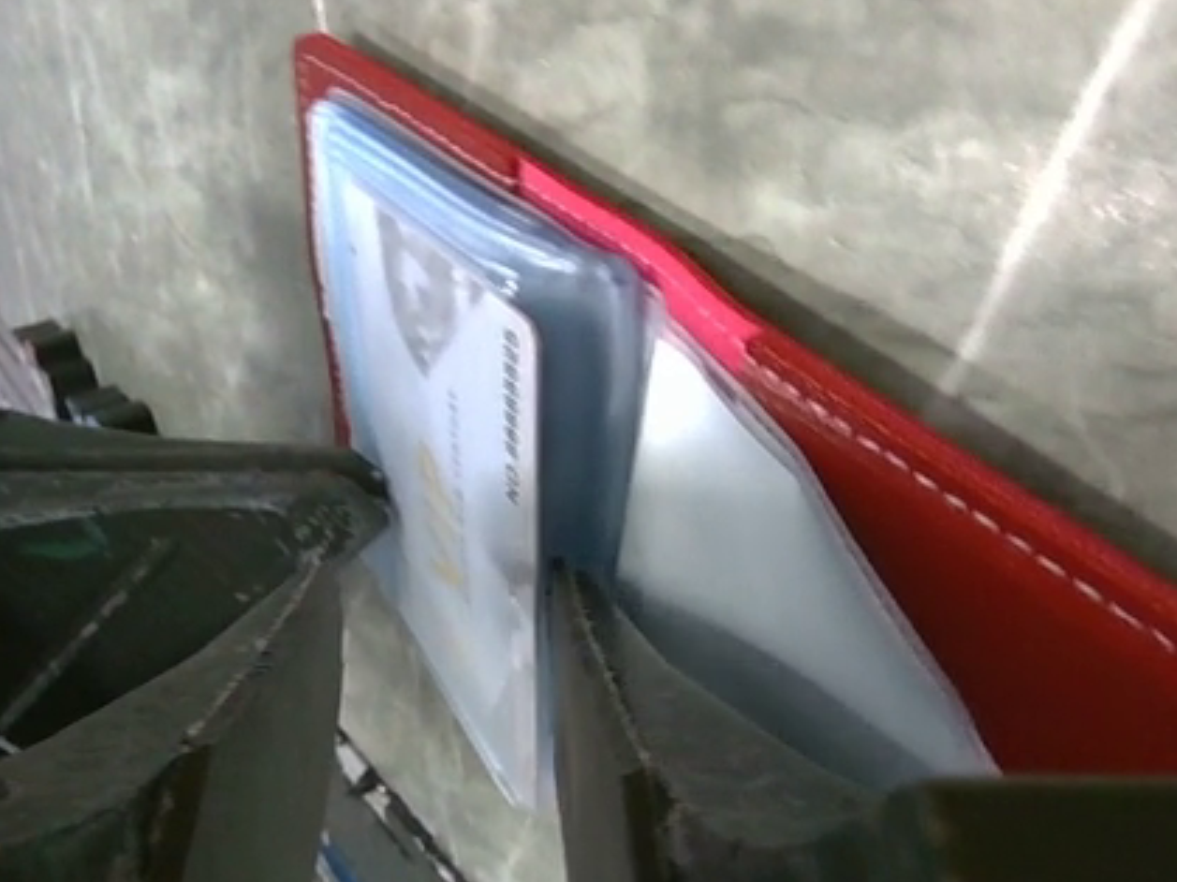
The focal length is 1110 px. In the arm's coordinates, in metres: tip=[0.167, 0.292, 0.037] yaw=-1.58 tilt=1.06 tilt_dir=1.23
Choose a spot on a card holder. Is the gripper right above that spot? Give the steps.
Card holder: at (1085, 664)
Where the gripper would land: (507, 568)
Offset right in the image ≈ 0.071 m
Offset up in the image ≈ 0.036 m, after correcting for the viewing angle (in raw pixels, the point is below the landing spot)
Image right, in the arm's axes = (cos(yaw), sin(yaw)) = (cos(-1.58), sin(-1.58)) = (-0.009, -1.000)
Image up, in the arm's axes = (-sin(yaw), cos(yaw)) = (1.000, -0.009)
Move = offset right * image right + offset up * image up = 0.071 * (-0.009, -1.000) + 0.036 * (1.000, -0.009) = (0.035, -0.071) m
Target = tip + move = (0.167, 0.292) + (0.035, -0.071) = (0.202, 0.221) m
Distance to move = sqrt(0.035^2 + (-0.071)^2) = 0.079 m
Lined up (within 0.02 m)? 0.079 >= 0.02, so no
